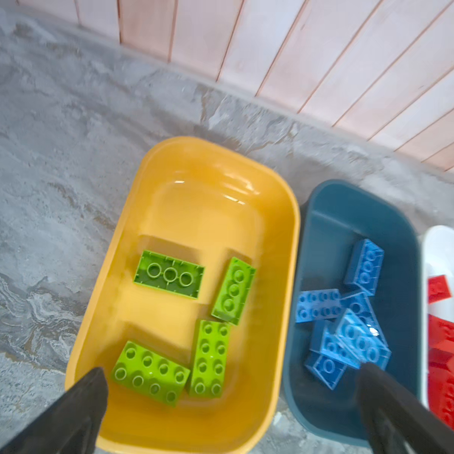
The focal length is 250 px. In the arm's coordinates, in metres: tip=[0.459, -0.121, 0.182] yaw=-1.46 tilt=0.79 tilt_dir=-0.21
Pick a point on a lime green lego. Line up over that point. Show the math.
Lime green lego: pixel (144, 371)
Going straight down, the gripper lands at: (174, 337)
Offset right in the image ≈ -0.026 m
Offset up in the image ≈ -0.024 m
Image right, in the arm's axes = (cos(yaw), sin(yaw)) = (cos(-1.46), sin(-1.46)) = (0.111, -0.994)
Image up, in the arm's axes = (-sin(yaw), cos(yaw)) = (0.994, 0.111)
Move = offset right × image right + offset up × image up = -0.026 × (0.111, -0.994) + (-0.024) × (0.994, 0.111) = (-0.027, 0.023) m
New position = tip + move = (0.459, -0.121) + (-0.027, 0.023) = (0.432, -0.098) m
Length of the move = √((-0.027)² + 0.023²) = 0.035 m
Lined up before the move (within 0.02 m)? 0.035 ≥ 0.02, so no
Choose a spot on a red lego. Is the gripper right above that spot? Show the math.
Red lego: pixel (452, 338)
Going straight down, the gripper lands at: (174, 337)
Offset right in the image ≈ 0.338 m
Offset up in the image ≈ -0.008 m
Image right, in the arm's axes = (cos(yaw), sin(yaw)) = (cos(-1.46), sin(-1.46)) = (0.111, -0.994)
Image up, in the arm's axes = (-sin(yaw), cos(yaw)) = (0.994, 0.111)
Move = offset right × image right + offset up × image up = 0.338 × (0.111, -0.994) + (-0.008) × (0.994, 0.111) = (0.030, -0.337) m
New position = tip + move = (0.459, -0.121) + (0.030, -0.337) = (0.489, -0.458) m
Length of the move = √(0.030² + (-0.337)²) = 0.338 m
Lined up (within 0.02 m)? 0.338 ≥ 0.02, so no
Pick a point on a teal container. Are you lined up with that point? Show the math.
Teal container: pixel (346, 215)
Going straight down, the gripper lands at: (174, 337)
Offset right in the image ≈ 0.220 m
Offset up in the image ≈ 0.140 m
Image right, in the arm's axes = (cos(yaw), sin(yaw)) = (cos(-1.46), sin(-1.46)) = (0.111, -0.994)
Image up, in the arm's axes = (-sin(yaw), cos(yaw)) = (0.994, 0.111)
Move = offset right × image right + offset up × image up = 0.220 × (0.111, -0.994) + 0.140 × (0.994, 0.111) = (0.164, -0.203) m
New position = tip + move = (0.459, -0.121) + (0.164, -0.203) = (0.623, -0.324) m
Length of the move = √(0.164² + (-0.203)²) = 0.261 m
Lined up (within 0.02 m)? 0.261 ≥ 0.02, so no
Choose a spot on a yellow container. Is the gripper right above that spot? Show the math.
Yellow container: pixel (210, 209)
Going straight down, the gripper lands at: (174, 337)
Offset right in the image ≈ 0.035 m
Offset up in the image ≈ 0.133 m
Image right, in the arm's axes = (cos(yaw), sin(yaw)) = (cos(-1.46), sin(-1.46)) = (0.111, -0.994)
Image up, in the arm's axes = (-sin(yaw), cos(yaw)) = (0.994, 0.111)
Move = offset right × image right + offset up × image up = 0.035 × (0.111, -0.994) + 0.133 × (0.994, 0.111) = (0.136, -0.020) m
New position = tip + move = (0.459, -0.121) + (0.136, -0.020) = (0.595, -0.141) m
Length of the move = √(0.136² + (-0.020)²) = 0.137 m
Lined up (within 0.02 m)? 0.137 ≥ 0.02, so no
